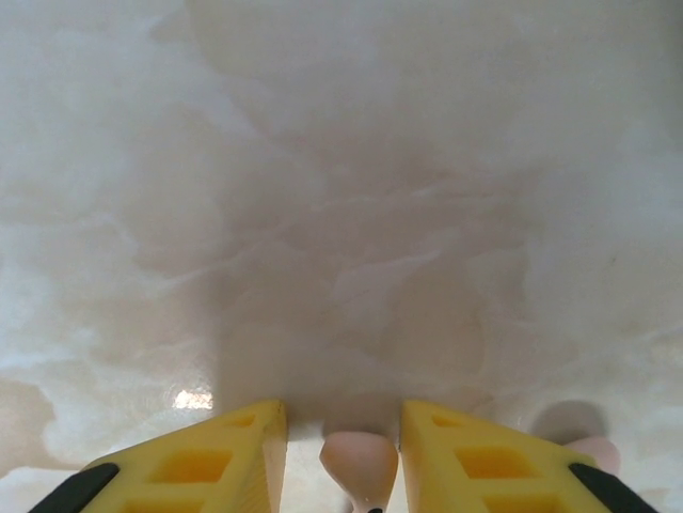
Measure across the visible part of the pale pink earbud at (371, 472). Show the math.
Actual span ~ 1.4 cm
Edge pixels: (329, 472), (396, 472)
Apparent span = 396 - 329 = 67 px
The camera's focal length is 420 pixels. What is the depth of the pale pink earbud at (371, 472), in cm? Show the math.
Depth = focal length * actual span / apparent span = 420 * 1.4 / 67 = 8.8 cm
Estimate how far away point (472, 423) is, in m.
0.077
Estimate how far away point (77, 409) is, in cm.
9.4
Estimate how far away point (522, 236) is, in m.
0.081
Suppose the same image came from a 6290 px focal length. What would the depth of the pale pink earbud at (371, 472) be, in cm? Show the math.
Depth = focal length * actual span / apparent span = 6290 * 1.4 / 67 = 131.4 cm
